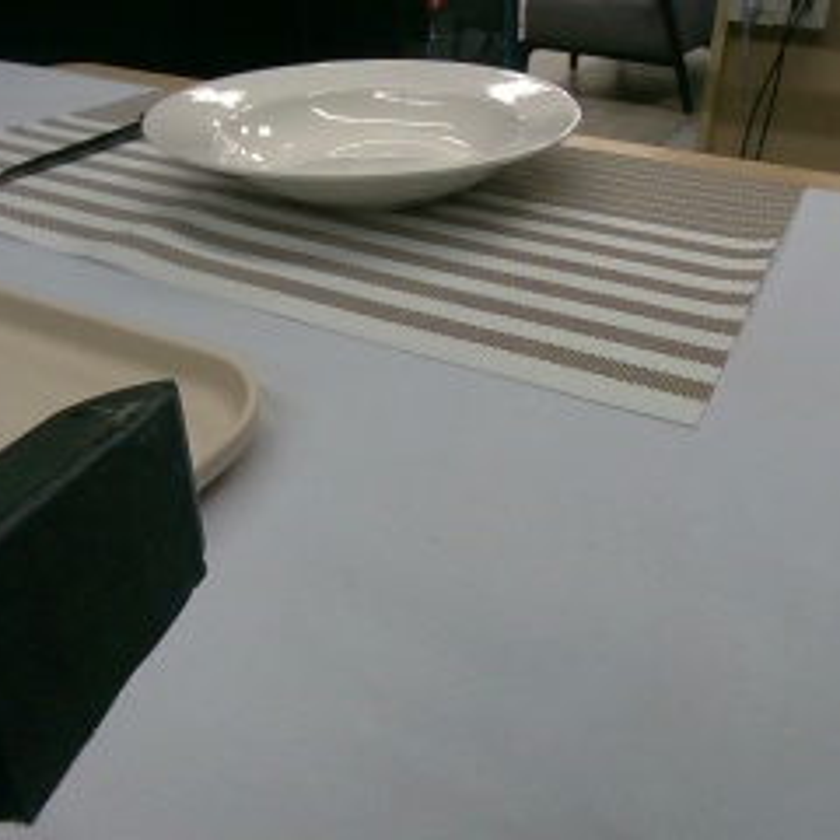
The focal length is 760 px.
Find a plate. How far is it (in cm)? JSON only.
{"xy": [376, 134], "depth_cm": 43.4}
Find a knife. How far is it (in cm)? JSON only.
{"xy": [61, 159], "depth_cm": 41.6}
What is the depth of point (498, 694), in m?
0.155
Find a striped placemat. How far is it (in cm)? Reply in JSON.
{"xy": [572, 278], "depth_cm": 30.8}
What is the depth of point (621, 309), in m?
0.288
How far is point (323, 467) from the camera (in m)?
0.213
